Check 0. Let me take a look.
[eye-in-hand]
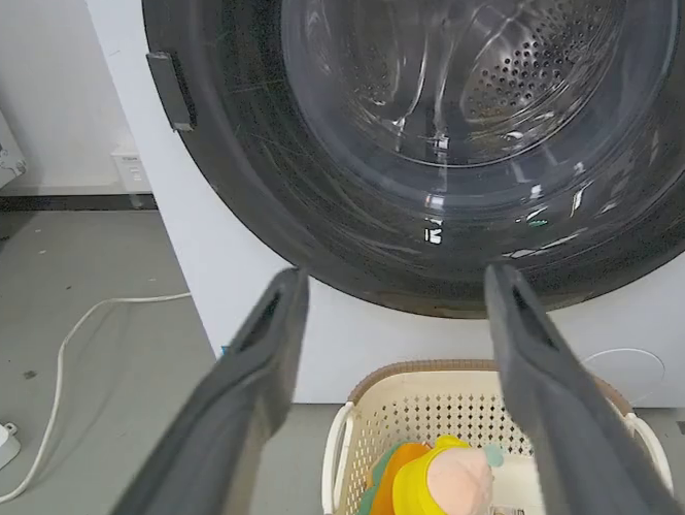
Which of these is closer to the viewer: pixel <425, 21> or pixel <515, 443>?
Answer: pixel <425, 21>
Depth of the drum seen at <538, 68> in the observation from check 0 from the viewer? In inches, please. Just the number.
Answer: 16.2
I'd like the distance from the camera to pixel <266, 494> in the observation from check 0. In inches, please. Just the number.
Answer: 24.8
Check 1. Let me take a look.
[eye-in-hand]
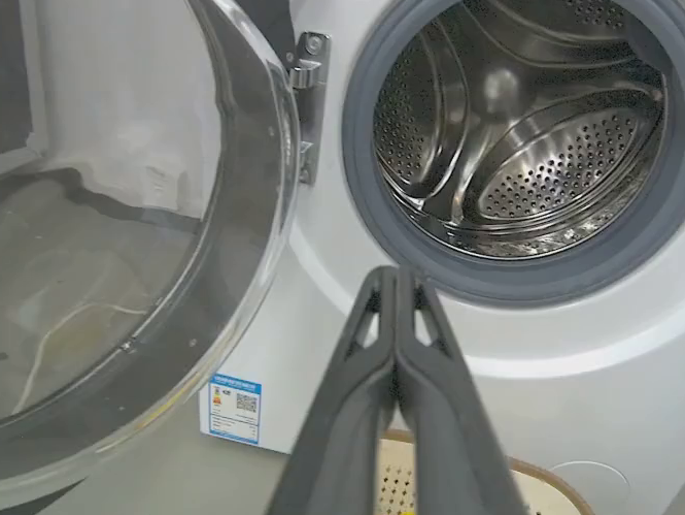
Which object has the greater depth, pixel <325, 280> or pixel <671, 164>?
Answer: pixel <325, 280>
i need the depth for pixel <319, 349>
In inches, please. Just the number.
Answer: 22.7
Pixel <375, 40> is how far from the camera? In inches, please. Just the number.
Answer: 17.1
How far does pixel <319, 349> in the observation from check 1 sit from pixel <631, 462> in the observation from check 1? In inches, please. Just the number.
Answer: 15.3
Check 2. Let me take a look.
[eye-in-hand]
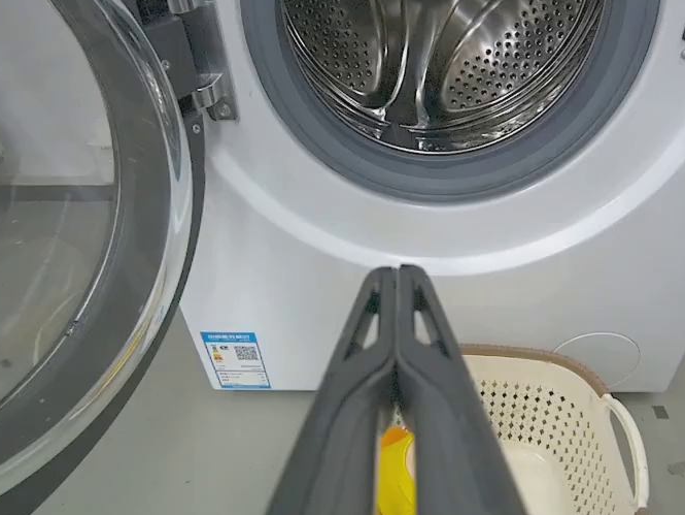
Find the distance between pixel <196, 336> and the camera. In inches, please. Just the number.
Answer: 25.1
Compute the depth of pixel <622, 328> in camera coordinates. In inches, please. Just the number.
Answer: 21.5
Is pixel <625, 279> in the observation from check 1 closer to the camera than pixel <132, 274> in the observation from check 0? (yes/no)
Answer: yes
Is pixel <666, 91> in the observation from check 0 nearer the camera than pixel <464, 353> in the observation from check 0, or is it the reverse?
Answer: pixel <666, 91> in the observation from check 0
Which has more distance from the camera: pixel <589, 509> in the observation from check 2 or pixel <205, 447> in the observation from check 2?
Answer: pixel <205, 447> in the observation from check 2
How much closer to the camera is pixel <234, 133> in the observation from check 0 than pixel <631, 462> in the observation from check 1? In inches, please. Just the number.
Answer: 4.7
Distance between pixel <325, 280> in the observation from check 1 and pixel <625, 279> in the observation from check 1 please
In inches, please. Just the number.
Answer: 12.2
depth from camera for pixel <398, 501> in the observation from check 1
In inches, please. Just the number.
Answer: 23.0
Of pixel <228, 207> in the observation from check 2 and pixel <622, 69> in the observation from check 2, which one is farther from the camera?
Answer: pixel <228, 207> in the observation from check 2
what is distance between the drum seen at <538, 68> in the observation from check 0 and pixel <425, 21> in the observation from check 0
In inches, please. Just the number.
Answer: 4.1
